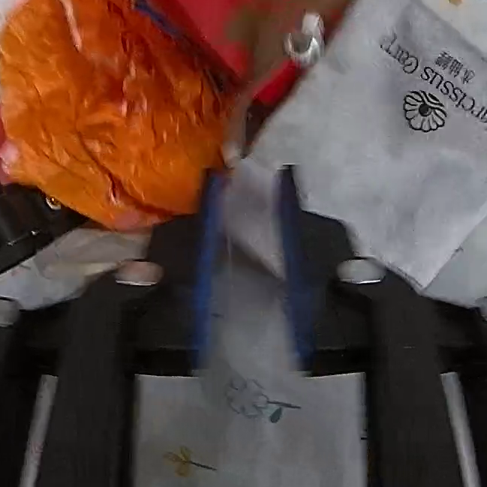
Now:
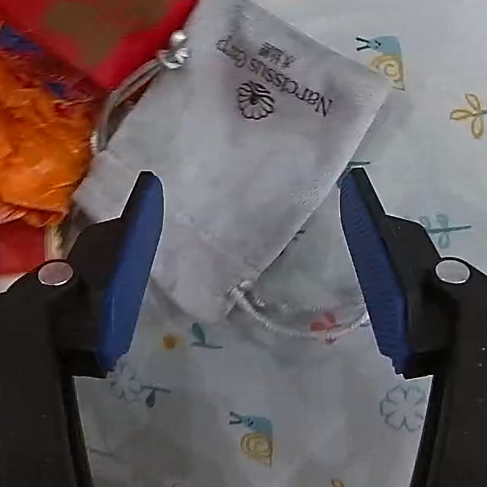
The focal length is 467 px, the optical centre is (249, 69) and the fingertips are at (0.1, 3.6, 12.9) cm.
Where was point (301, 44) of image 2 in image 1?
[478, 60]
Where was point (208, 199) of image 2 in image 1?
[367, 214]
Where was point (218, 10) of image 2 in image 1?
[386, 9]
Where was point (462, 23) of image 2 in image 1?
out of view
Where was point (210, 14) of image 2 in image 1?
[376, 12]
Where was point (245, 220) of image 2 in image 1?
[405, 238]
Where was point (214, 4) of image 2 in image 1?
[381, 1]
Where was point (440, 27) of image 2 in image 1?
out of view
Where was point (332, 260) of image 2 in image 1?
[476, 277]
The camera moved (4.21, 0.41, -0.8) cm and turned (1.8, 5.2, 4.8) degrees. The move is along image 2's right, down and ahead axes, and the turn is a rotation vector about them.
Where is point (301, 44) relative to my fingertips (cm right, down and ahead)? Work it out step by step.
Match in image 1: (478, 60)
Lens distortion: too large to triangulate
Depth ~ 15.3 cm
Right of the camera = (x - centre x) * depth / focal length = (301 - 249) * 15.3 / 467 = 1.7 cm
Down from the camera = (y - centre y) * depth / focal length = (44 - 69) * 15.3 / 467 = -0.8 cm
Offset = (right, down, depth) - fingertips = (1.7, -0.8, 15.3) - (0.1, 3.6, 12.9) = (1.6, -4.4, 2.4) cm
Would closing now pinch that exact spot? no
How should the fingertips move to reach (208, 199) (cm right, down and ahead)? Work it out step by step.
Match in image 1: (367, 214)
Lens distortion: large, but it has little effect on this depth
Corrected for the turn = (367, 214) rotated by (-1.8, -5.2, -4.8) degrees = (336, 219)
Shift in x = 336 - 208 = 128 px
Pixels from centre = 336 - 249 = 87 px
Depth = (focal length * move right - pixels from centre * move ahead) / shift = (467 * 4.21 - 87 * (-0.8)) / 128 = (1966.07 - (-69.6)) / 128 = 2035.67 / 128 = 15.9 cm
Right of the camera ~ -1.4 cm
Down from the camera ~ 4.6 cm
Offset = (right, down, depth) - fingertips = (-1.4, 4.6, 15.9) - (0.1, 3.6, 12.9) = (-1.5, 1.0, 3.0) cm
Would closing now pinch that exact spot? no
